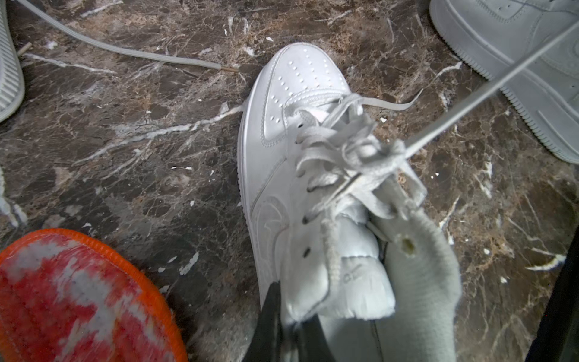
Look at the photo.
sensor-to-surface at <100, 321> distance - 0.131 meters.
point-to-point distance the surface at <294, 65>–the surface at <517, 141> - 0.299 meters.
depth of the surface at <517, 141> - 0.255 meters.
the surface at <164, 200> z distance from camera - 0.167 meters.
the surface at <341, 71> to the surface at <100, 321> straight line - 0.298 meters.
